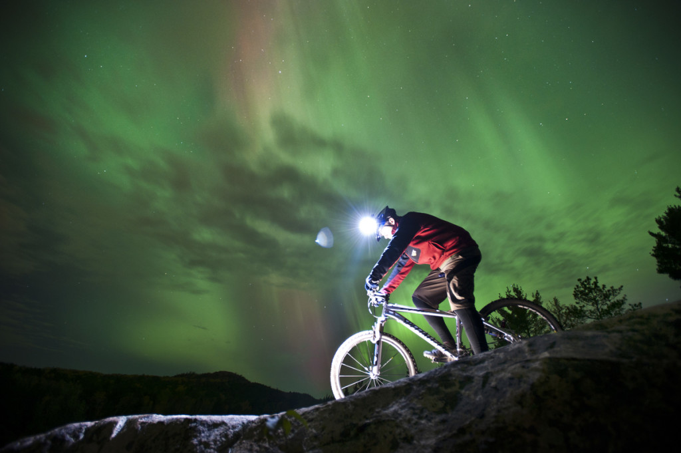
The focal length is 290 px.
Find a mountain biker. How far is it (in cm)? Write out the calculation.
Position in the image: (443, 274)
Edges: (388, 207), (482, 351)
Span in the image = sqrt((482 - 388)^2 + (351 - 207)^2) = 172 px
Physical span ≈ 122.7 cm
Distance = focal length * physical span / span in the image = 290 * 122.7 / 172 = 206.9 cm
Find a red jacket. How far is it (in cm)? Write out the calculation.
Position in the image: (419, 247)
Edges: (369, 274), (459, 226)
Span in the image = sqrt((459 - 369)^2 + (274 - 226)^2) = 102 px
Physical span ≈ 72.7 cm
Distance = focal length * physical span / span in the image = 290 * 72.7 / 102 = 206.7 cm
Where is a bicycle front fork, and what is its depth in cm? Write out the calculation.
Position in the image: (377, 346)
Edges: (374, 378), (381, 316)
Span in the image = sqrt((381 - 374)^2 + (378 - 316)^2) = 62 px
Physical span ≈ 49.1 cm
Distance = focal length * physical span / span in the image = 290 * 49.1 / 62 = 229.7 cm
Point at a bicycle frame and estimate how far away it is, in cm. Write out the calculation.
Position in the image: (421, 332)
Edges: (372, 328), (516, 338)
Span in the image = sqrt((516 - 372)^2 + (338 - 328)^2) = 144 px
Physical span ≈ 111.0 cm
Distance = focal length * physical span / span in the image = 290 * 111.0 / 144 = 223.5 cm
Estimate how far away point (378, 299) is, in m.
2.260
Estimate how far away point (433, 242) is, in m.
2.083
